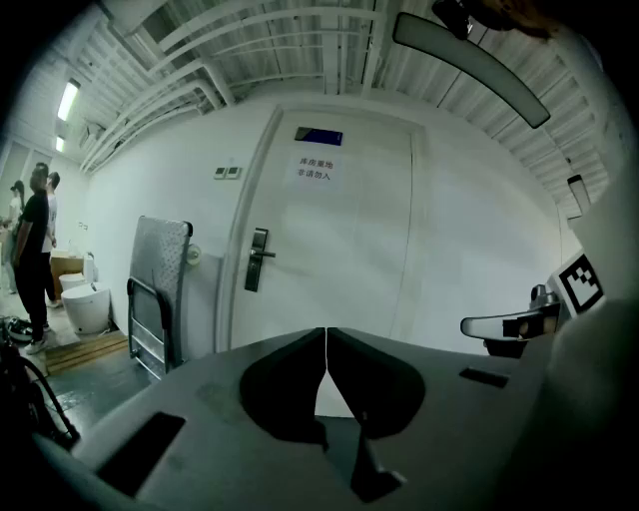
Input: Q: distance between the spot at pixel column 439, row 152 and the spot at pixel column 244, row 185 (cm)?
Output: It comes to 129.2 cm.
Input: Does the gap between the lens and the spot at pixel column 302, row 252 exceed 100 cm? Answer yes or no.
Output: No.
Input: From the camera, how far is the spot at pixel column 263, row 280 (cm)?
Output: 74.0 cm from the camera.
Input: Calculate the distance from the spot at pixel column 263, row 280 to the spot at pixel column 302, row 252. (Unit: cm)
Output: Around 25.2 cm, point to point.
